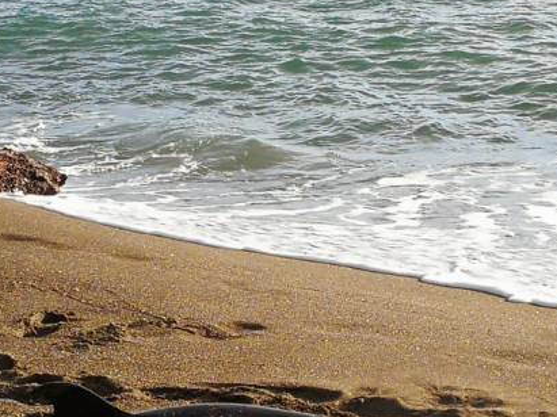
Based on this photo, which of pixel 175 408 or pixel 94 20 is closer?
pixel 175 408

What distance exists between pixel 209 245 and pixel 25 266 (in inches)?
68.4

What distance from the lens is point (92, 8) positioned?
17.0 metres

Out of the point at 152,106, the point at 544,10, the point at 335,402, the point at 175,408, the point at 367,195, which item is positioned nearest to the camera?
the point at 175,408

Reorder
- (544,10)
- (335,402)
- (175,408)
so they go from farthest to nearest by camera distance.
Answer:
(544,10), (335,402), (175,408)

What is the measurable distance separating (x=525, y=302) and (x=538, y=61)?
265 inches

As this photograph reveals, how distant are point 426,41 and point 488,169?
4.65 m

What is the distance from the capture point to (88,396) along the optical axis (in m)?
4.36

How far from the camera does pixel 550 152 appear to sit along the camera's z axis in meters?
10.8

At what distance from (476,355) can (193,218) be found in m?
3.48

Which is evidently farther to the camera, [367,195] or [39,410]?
[367,195]

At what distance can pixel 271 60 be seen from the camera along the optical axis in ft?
46.2

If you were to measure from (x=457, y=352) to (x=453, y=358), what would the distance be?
3.3 inches

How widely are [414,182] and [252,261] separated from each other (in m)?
2.60

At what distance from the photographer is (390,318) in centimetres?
646

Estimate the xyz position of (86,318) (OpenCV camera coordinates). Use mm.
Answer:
(-889, 508, 6181)

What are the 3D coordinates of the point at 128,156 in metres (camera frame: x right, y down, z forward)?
(-1.22, -0.42, 10.94)

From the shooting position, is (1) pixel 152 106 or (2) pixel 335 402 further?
(1) pixel 152 106

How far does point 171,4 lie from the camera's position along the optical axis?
1713 cm

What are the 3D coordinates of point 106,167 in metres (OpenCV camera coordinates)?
(-1.36, -0.33, 10.63)

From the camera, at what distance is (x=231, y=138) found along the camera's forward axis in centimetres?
1125

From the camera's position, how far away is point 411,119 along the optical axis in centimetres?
1178

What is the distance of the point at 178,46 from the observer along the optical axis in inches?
587
